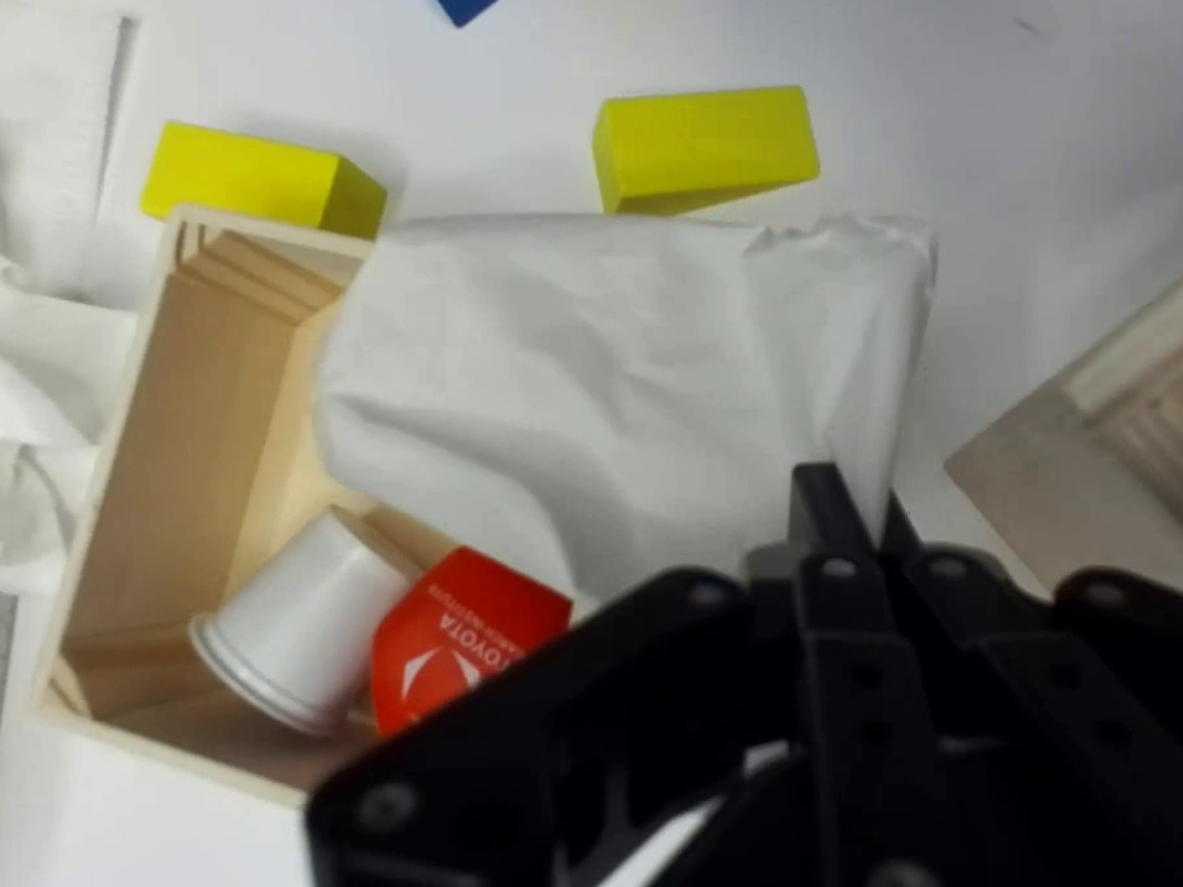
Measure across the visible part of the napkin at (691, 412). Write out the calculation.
Actual size ≈ 10.3 cm
Opposite edges: (314, 411), (903, 413)
Size in pixels = √((903 - 314)² + (413 - 411)²) = 589 px
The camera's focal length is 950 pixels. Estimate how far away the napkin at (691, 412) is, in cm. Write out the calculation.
Depth = focal length × actual size / size in pixels = 950 × 10.3 / 589 = 16.6 cm
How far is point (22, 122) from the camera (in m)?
0.319
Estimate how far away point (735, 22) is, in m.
0.282
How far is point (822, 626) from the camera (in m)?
0.109
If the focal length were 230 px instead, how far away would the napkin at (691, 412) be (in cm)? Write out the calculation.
Depth = focal length × actual size / size in pixels = 230 × 10.3 / 589 = 4.0 cm
